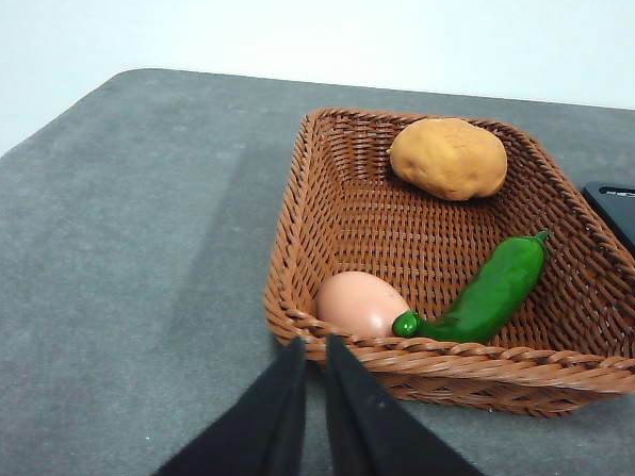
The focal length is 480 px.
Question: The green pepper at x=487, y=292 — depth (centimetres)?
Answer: 27.3cm

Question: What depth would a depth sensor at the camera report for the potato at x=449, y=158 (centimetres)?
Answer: 37.2cm

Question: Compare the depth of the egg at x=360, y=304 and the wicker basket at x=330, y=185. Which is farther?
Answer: the wicker basket

